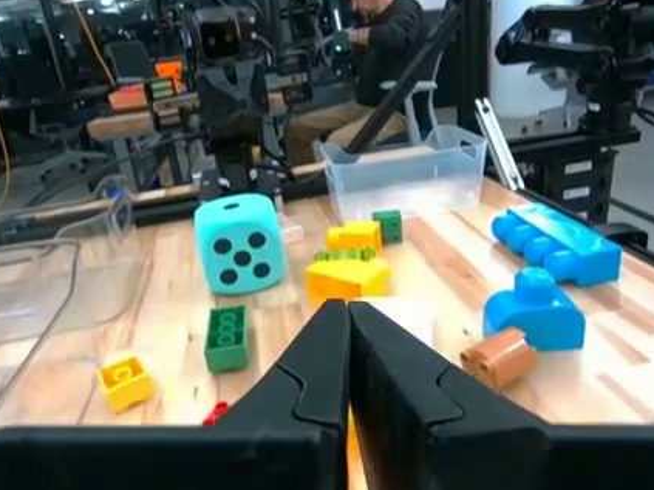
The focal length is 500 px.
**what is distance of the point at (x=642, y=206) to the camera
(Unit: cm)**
246.1 centimetres

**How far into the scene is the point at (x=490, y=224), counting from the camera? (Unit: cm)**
59.2 centimetres

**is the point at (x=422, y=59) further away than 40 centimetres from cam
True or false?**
true

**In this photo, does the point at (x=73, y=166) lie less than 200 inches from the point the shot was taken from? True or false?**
true

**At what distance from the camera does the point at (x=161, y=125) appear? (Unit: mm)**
546 millimetres

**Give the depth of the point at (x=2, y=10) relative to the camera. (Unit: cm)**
379.8 centimetres

